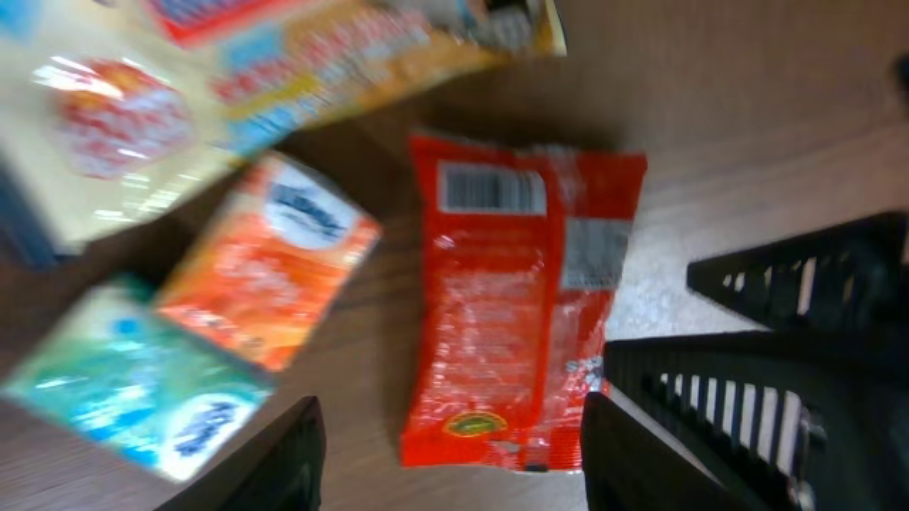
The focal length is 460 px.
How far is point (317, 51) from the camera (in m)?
0.16
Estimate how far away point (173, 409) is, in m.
0.18
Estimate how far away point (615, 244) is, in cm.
20.5
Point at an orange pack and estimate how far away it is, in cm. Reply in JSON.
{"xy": [529, 212], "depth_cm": 19.3}
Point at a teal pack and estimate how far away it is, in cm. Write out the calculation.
Pixel: (124, 381)
Endpoints: (56, 327), (217, 447)
Apparent span = √((217 − 56)² + (447 − 327)²) = 201 px
Real span ≈ 7.4 cm
Depth = focal length × real span ÷ apparent span = 460 × 7.4 ÷ 201 = 16.9 cm
